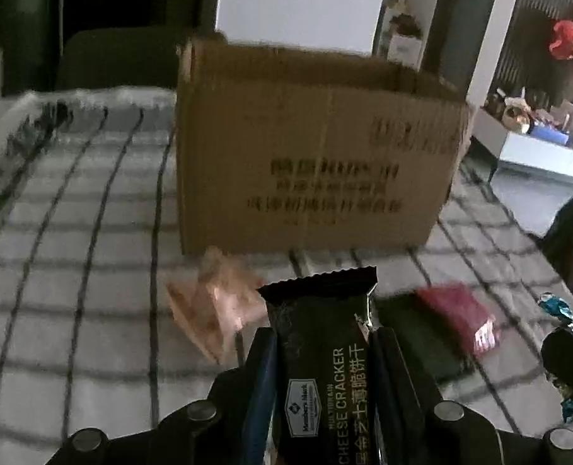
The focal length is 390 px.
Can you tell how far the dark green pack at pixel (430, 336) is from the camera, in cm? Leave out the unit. 26.4
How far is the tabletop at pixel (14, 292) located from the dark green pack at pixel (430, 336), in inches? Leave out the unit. 13.1
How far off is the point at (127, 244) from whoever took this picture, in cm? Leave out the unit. 32.2
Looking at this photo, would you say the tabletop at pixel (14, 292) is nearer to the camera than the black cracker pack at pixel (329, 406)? No
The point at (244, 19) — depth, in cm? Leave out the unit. 123.8
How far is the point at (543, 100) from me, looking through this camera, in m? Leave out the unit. 2.082
